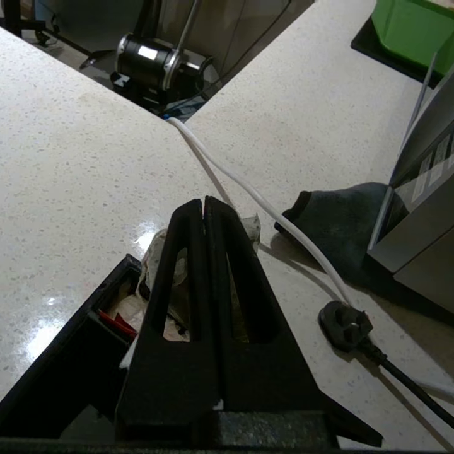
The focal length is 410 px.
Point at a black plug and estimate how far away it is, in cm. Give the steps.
Location: (347, 326)
Edge pixels: (328, 339), (358, 310)
Span in pixels = sqrt((358 - 328)^2 + (339 - 310)^2) = 42 px
True span ≈ 3.4 cm
Depth = focal length * true span / span in pixels = 410 * 3.4 / 42 = 33.2 cm
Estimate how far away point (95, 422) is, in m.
0.254
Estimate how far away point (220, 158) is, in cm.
44.4
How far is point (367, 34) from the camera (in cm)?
69.6
